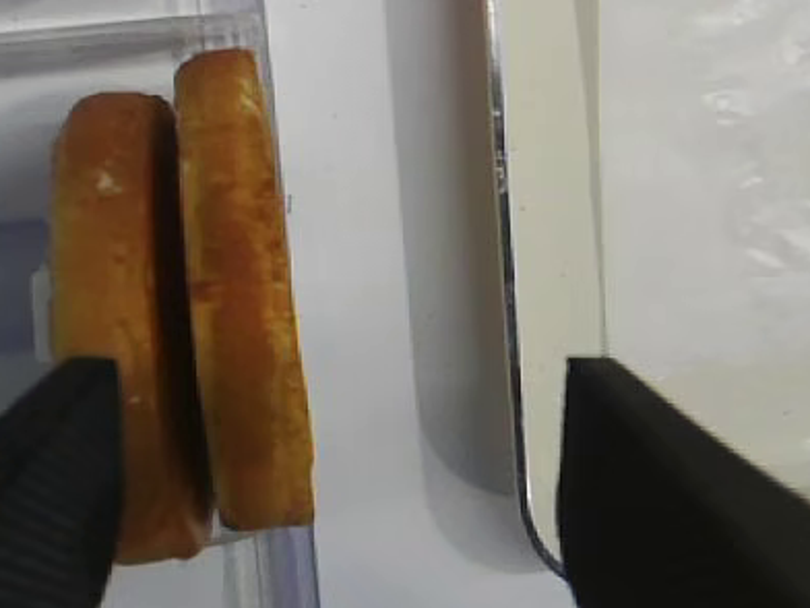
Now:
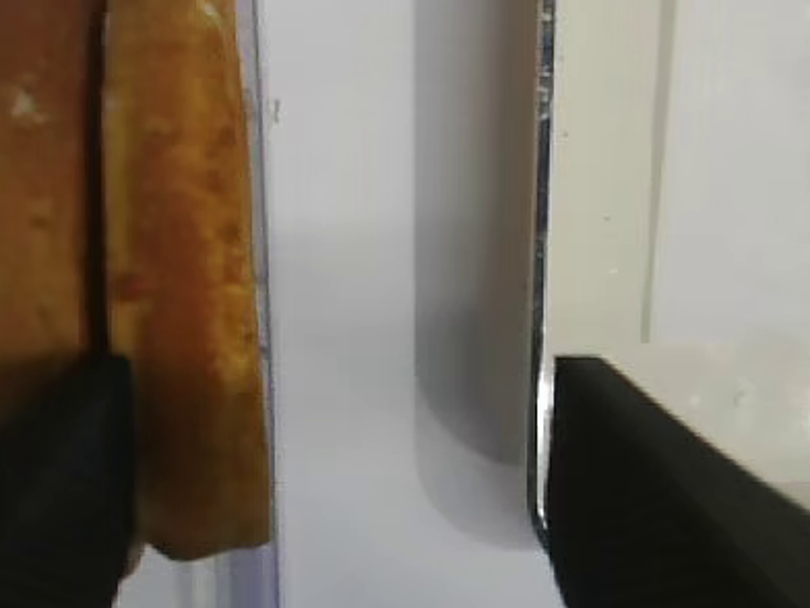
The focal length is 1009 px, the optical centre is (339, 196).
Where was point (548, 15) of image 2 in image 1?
[498, 112]
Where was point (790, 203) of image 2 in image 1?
[710, 254]
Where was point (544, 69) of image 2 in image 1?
[499, 153]
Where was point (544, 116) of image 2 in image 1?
[502, 190]
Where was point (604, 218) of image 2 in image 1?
[560, 275]
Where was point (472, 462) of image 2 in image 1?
[472, 499]
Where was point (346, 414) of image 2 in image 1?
[361, 462]
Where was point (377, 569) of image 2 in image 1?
[397, 606]
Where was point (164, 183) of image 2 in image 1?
[227, 217]
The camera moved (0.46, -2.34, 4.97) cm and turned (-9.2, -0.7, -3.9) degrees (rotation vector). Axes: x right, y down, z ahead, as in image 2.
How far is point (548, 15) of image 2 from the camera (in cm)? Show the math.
In image 1: (498, 112)
Lens distortion: small
Corrected for the turn = (498, 112) rotated by (9.2, 0.7, 3.9) degrees = (526, -43)
Parallax in y = -43 - 15 = -58 px
Pixels from centre = -43 - 196 = -239 px
Depth = (focal length * move down - pixels from centre * move ahead) / parallax = (1009 * (-2.34) - (-239) * 4.97) / (-58) = (-2361.06 - (-1187.83)) / (-58) = -1173.23 / (-58) = 20.2 cm
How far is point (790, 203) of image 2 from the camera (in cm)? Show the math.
In image 1: (710, 254)
Lens distortion: small
Corrected for the turn = (710, 254) rotated by (9.2, 0.7, 3.9) degrees = (725, 117)
Parallax in y = 117 - 203 = -86 px
Pixels from centre = 117 - 196 = -79 px
Depth = (focal length * move down - pixels from centre * move ahead) / parallax = (1009 * (-2.34) - (-79) * 4.97) / (-86) = (-2361.06 - (-392.63)) / (-86) = -1968.43 / (-86) = 22.9 cm
